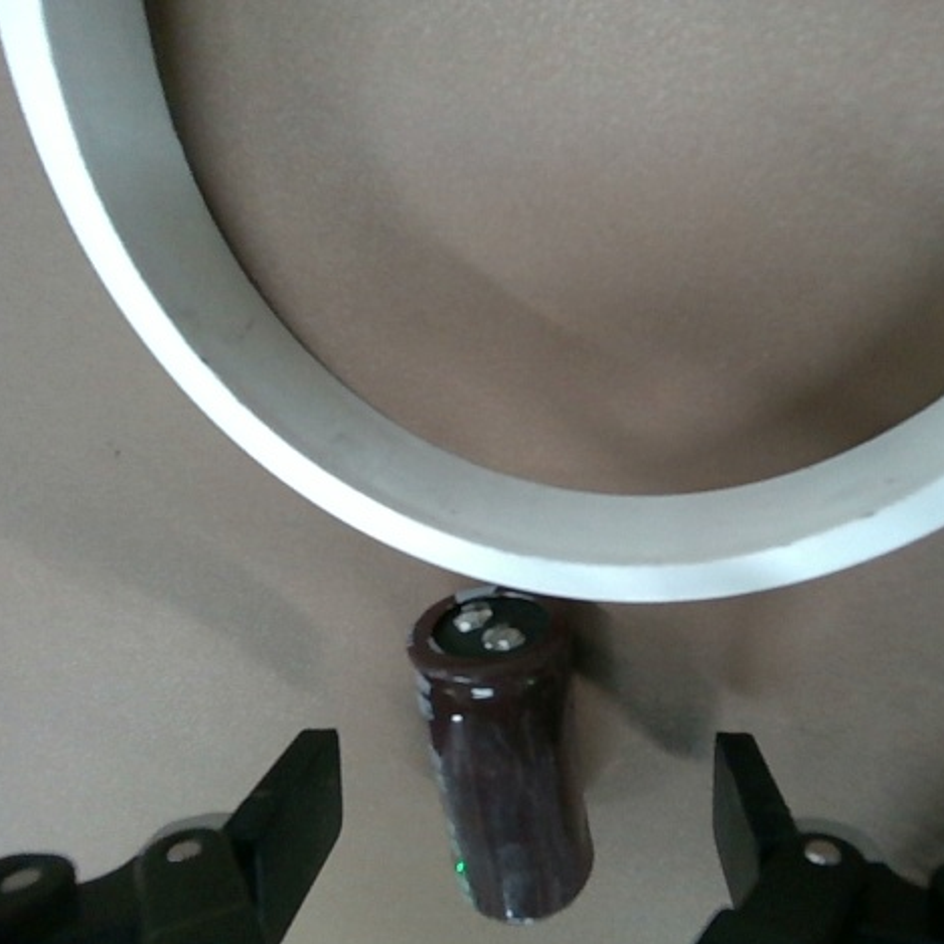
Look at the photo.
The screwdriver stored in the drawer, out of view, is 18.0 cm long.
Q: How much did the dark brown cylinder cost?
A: I can't tell its price from the photo.
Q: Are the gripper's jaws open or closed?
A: The gripper is open, with its jaws spread apart.
Q: What lateral offset separates the electrolytic capacitor at column 502, row 749 from the gripper's fingertips? Answer in millimetres. Digits only. Use signs: + is left.
A: 3
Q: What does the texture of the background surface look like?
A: Fine and speckled
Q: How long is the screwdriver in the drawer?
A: 18.0 cm
Q: gripper cam: up or down to line up with the electrolytic capacitor at column 502, row 749?
A: up
